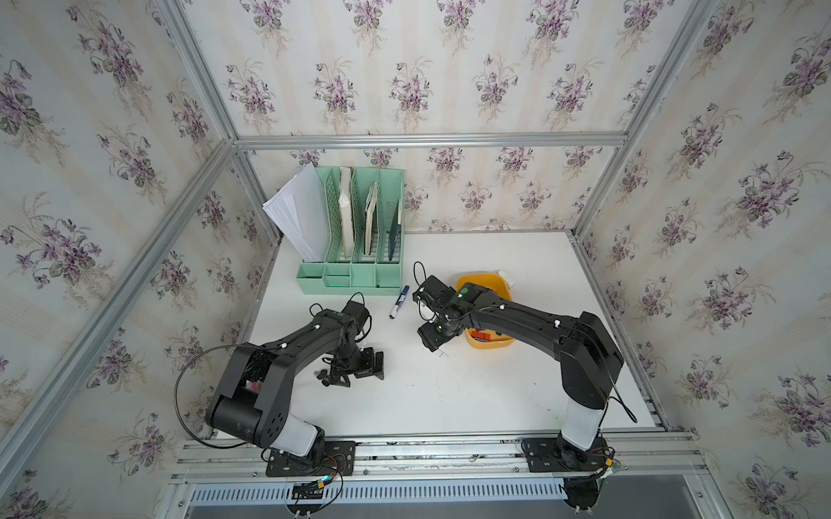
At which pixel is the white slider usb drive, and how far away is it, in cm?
(414, 386), 85.9 cm
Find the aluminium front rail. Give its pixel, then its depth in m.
(664, 453), 0.769 m
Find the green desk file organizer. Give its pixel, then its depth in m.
(364, 256), 1.150 m
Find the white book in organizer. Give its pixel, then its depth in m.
(346, 197), 0.945 m
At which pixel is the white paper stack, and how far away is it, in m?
(300, 209), 0.971 m
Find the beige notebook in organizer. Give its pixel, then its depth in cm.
(372, 199), 103.0 cm
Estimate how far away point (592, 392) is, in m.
0.471
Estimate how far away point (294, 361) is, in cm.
46.8
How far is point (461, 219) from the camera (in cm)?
123.6
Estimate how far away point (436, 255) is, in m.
1.245
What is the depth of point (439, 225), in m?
1.261
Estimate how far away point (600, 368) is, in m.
0.491
